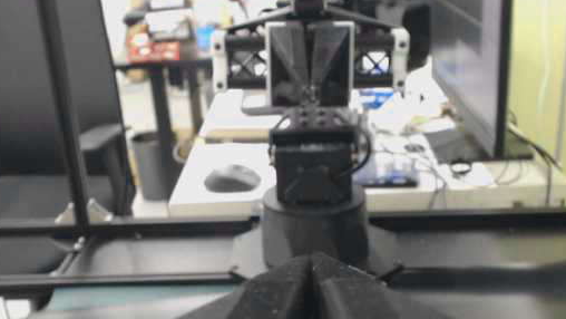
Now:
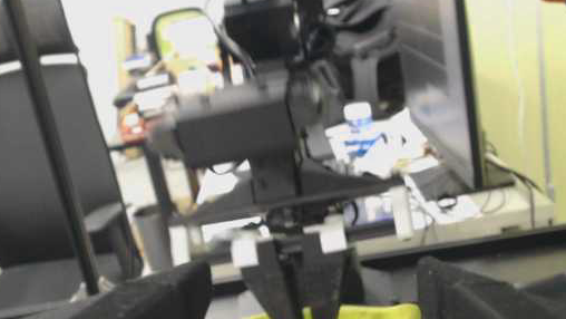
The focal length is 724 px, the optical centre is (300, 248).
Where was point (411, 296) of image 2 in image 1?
[414, 261]
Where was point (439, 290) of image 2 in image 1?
on the gripper
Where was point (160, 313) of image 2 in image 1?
on the gripper
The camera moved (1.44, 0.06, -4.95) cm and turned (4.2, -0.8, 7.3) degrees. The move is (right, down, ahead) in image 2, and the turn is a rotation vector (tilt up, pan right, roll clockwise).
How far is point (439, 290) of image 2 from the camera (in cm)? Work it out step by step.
In image 1: it moves with the camera, so can't triangulate
Estimated depth ~ 13.7 cm
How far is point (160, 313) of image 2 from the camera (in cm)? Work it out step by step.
In image 1: it moves with the camera, so can't triangulate
Estimated depth ~ 12.2 cm
